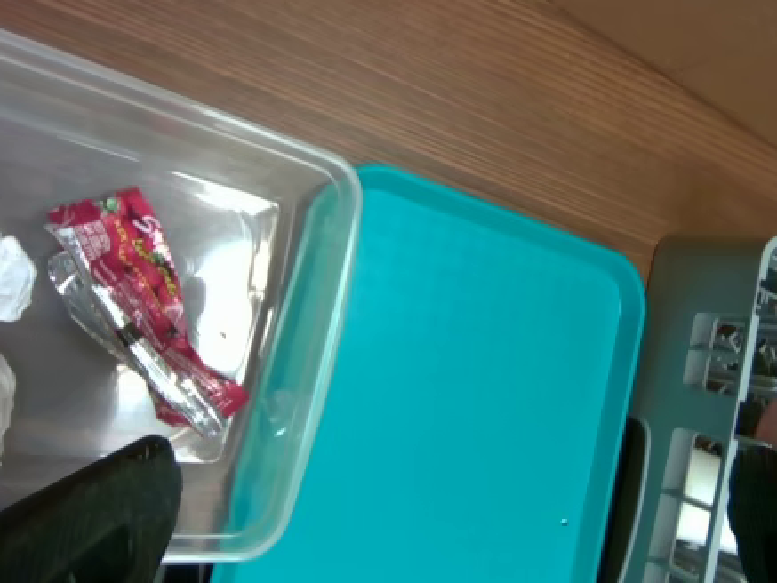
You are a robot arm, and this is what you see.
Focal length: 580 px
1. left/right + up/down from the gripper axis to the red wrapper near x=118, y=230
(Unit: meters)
0.171 left / 0.040 down
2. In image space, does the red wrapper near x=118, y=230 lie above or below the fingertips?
above
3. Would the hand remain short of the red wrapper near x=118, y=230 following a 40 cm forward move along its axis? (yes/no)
no
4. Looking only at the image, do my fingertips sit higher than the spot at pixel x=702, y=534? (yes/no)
yes
